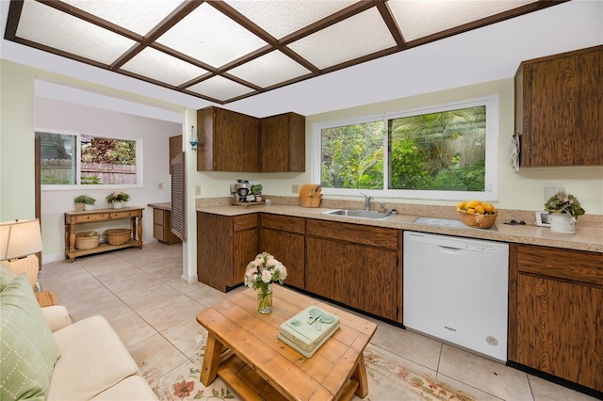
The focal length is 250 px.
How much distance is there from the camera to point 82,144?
430 cm

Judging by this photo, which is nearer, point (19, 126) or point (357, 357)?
point (357, 357)

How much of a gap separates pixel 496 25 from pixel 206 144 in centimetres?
289

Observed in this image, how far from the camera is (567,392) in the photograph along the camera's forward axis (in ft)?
5.14

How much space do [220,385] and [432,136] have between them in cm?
290

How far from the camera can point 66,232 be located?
397 cm

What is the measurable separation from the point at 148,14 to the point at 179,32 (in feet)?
0.67

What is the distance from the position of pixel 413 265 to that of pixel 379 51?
1.77m

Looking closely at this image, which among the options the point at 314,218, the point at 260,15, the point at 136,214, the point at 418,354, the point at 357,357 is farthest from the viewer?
the point at 136,214

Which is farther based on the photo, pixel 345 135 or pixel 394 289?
pixel 345 135

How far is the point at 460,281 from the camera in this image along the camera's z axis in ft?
6.21

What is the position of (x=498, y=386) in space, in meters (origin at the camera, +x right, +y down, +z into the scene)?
(1.29, 1.21, 1.61)

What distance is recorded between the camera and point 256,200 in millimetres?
3672

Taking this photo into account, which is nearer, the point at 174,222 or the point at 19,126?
the point at 19,126

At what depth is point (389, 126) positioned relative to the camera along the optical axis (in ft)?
9.48

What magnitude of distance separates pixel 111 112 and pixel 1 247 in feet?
12.6

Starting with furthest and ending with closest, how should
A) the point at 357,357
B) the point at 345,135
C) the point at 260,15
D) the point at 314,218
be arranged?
the point at 345,135
the point at 314,218
the point at 260,15
the point at 357,357

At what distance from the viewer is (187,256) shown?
3.20 m

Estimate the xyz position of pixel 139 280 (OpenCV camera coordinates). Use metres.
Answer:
(-2.13, 1.05, 3.24)

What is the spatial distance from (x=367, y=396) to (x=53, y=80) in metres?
3.72

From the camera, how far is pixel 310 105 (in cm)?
323

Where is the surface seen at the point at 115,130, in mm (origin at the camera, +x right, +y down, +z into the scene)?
(-3428, -1293, 4539)

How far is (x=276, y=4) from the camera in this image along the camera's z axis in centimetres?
144
